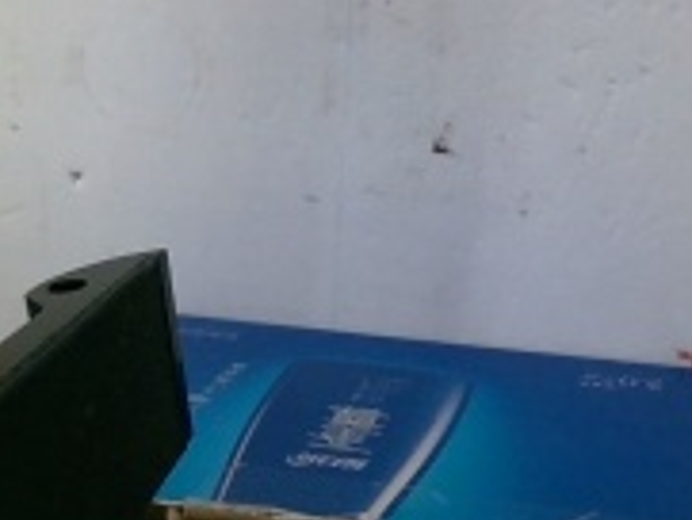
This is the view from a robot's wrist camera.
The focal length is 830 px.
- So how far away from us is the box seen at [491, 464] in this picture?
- 9.1 in
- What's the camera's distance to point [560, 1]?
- 12.5 in
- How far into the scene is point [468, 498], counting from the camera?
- 8.2 in
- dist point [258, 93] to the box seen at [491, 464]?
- 7.5 in
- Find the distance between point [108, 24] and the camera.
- 14.2 in
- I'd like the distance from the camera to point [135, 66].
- 14.2 in
